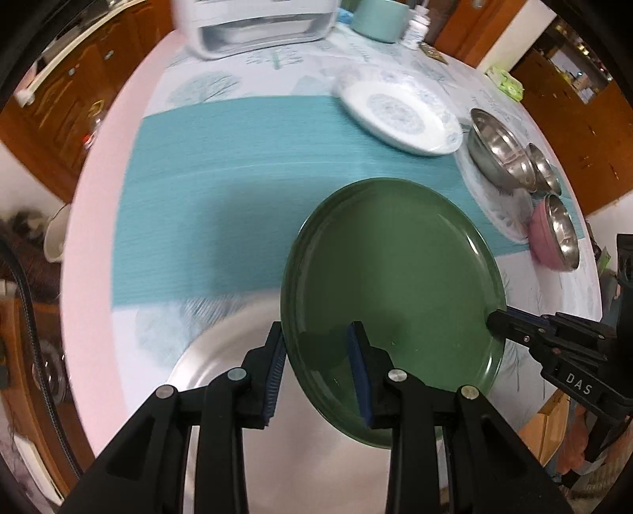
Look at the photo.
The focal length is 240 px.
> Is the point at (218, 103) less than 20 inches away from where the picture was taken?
Yes.
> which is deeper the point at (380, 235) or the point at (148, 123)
point at (148, 123)
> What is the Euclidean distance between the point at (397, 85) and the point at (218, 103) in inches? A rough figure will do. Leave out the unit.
10
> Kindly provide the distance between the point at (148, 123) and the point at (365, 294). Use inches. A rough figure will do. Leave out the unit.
12
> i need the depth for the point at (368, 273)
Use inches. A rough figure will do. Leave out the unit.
6
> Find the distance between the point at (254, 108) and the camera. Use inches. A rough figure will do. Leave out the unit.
9
